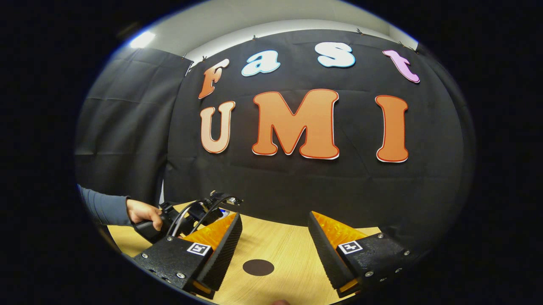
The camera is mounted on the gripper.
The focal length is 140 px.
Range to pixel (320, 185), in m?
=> 0.489m
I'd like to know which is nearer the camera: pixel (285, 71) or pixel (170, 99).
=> pixel (285, 71)
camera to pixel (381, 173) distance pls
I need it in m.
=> 0.377m
